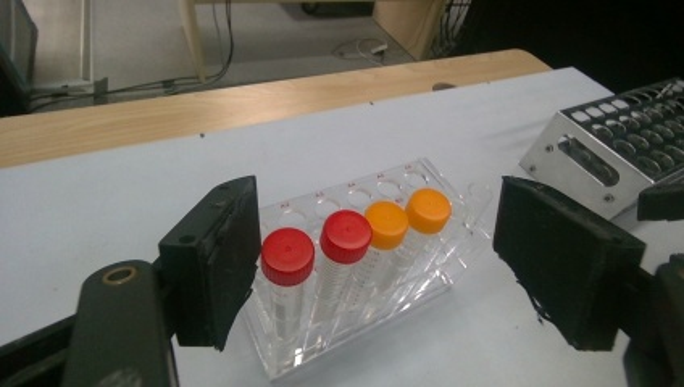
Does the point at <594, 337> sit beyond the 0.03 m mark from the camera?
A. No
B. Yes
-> B
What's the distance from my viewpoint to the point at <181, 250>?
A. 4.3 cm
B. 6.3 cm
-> B
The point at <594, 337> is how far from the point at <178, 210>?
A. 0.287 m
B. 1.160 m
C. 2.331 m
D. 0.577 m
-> A
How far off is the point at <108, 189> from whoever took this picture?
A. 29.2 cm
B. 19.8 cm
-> A
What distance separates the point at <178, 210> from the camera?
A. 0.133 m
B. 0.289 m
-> B
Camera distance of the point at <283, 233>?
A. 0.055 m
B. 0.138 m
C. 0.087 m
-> B
